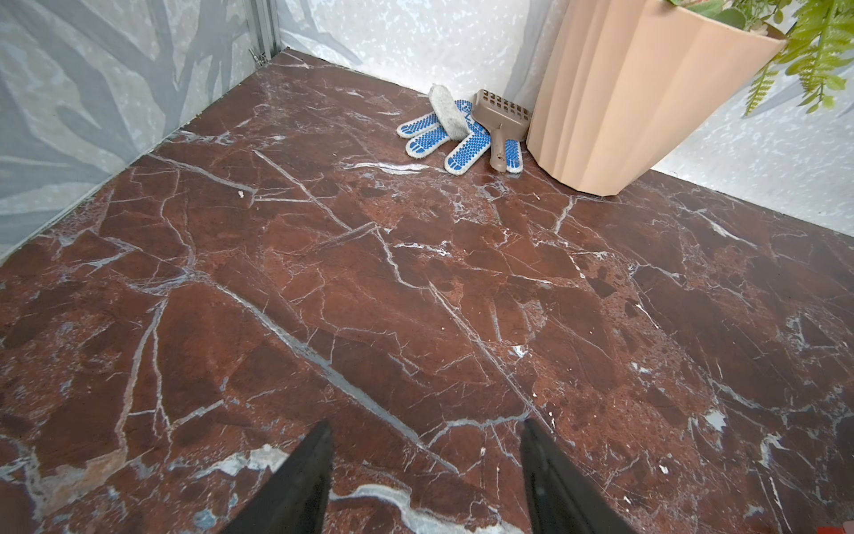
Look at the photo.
Relative to my fingertips, how far to the side is the brown scoop?
10.8 centimetres right
Would the gripper still be short of the brown scoop after advancing 80 centimetres in the direction it points? Reply YES or NO.
NO
On the wrist camera, does the arm need to shift up or down to be pointed dead at the brown scoop?
up
